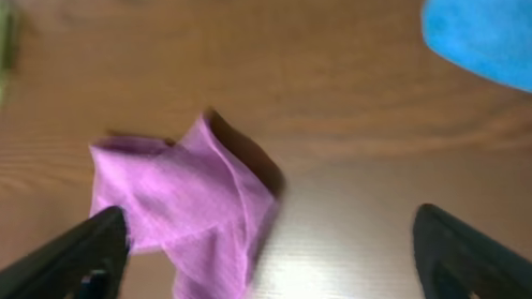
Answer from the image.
tool tip to the soft orchid-purple microfibre cloth @ <197, 204> along axis: 24 cm
the blue cloth @ <517, 13> relative to gripper: right: 19 cm, up: 2 cm, forward: 20 cm
